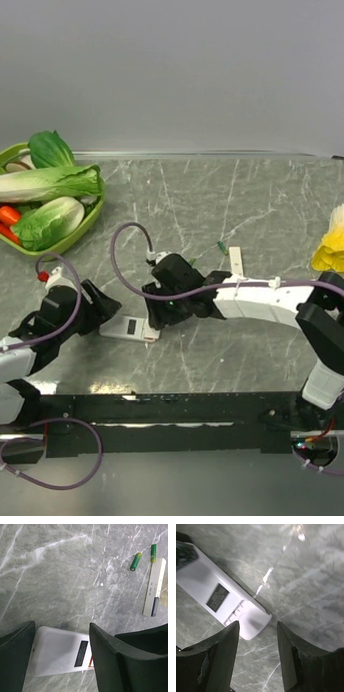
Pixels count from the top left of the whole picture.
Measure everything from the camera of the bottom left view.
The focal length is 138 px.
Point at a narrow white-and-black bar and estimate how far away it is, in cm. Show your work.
Location: (154, 587)
Endpoints: (149, 616), (159, 558)
Size in the image = √((159 - 149)² + (616 - 558)²) = 59 px
Physical size ≈ 14.9 cm
Depth = focal length × physical size / size in the image = 138 × 14.9 / 59 = 34.9 cm
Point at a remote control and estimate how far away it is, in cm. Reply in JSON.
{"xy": [56, 653], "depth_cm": 15.8}
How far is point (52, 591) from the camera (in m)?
0.164
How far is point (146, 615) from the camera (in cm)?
35.8
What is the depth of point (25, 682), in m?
0.158
